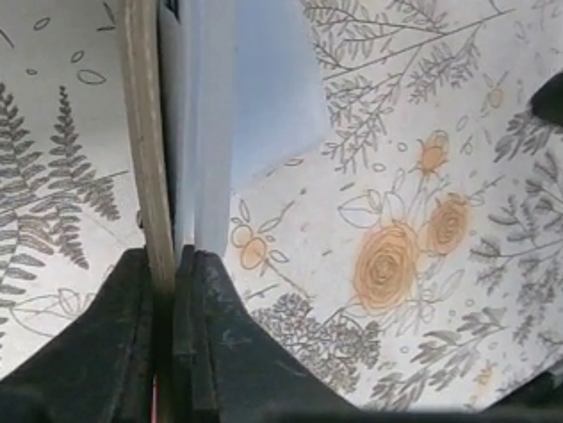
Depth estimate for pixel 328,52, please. About 30.0 cm.
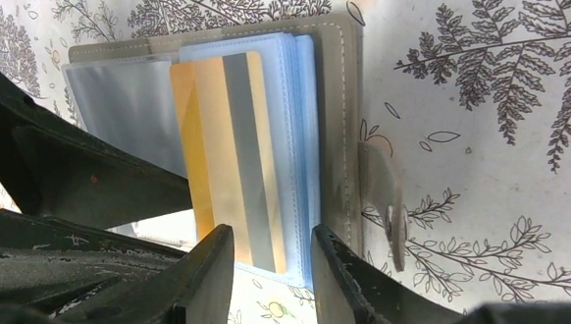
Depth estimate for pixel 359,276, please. About 9.3 cm.
